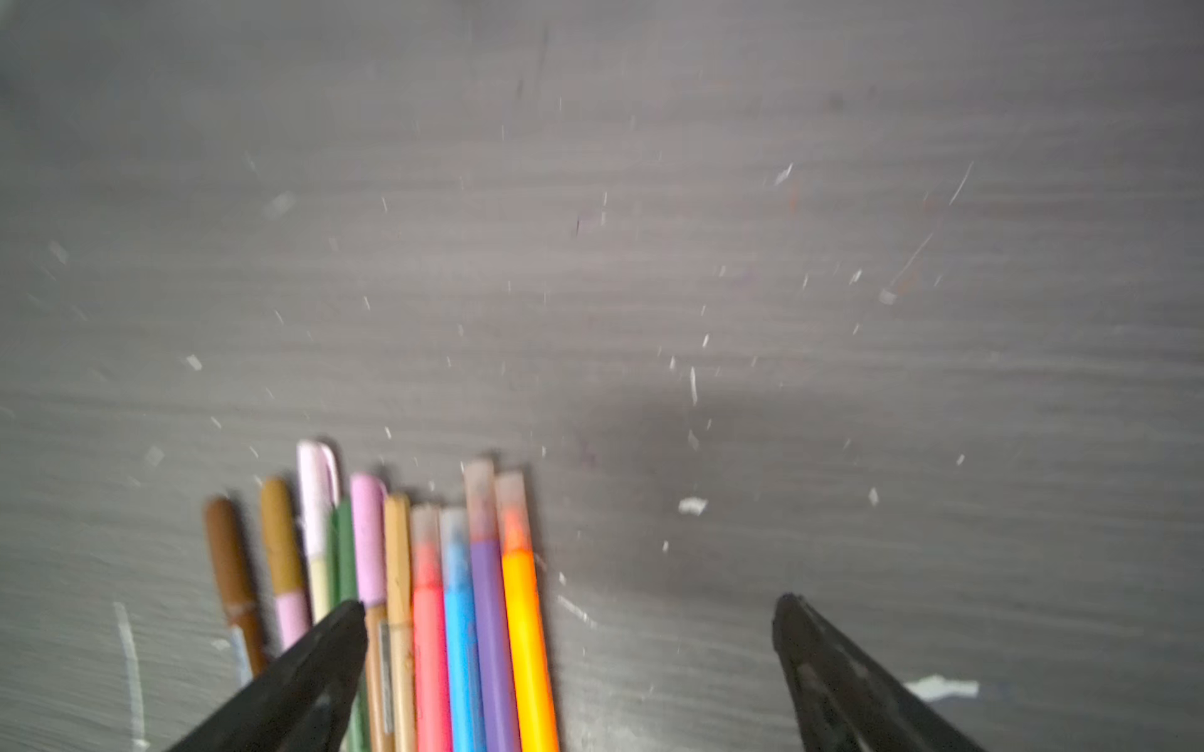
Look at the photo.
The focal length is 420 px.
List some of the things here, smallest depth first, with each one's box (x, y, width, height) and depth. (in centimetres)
purple marker: [464, 459, 57, 293], 17.9 cm
orange marker: [495, 472, 64, 280], 18.1 cm
pink marker: [411, 504, 42, 248], 18.2 cm
blue marker: [440, 508, 47, 244], 18.5 cm
green pencil: [327, 499, 42, 253], 20.6 cm
beige pen: [384, 494, 32, 258], 21.2 cm
brown capped pen: [261, 478, 50, 174], 21.5 cm
pink capped pen: [351, 474, 43, 277], 21.6 cm
brown capped pen: [204, 497, 63, 187], 21.7 cm

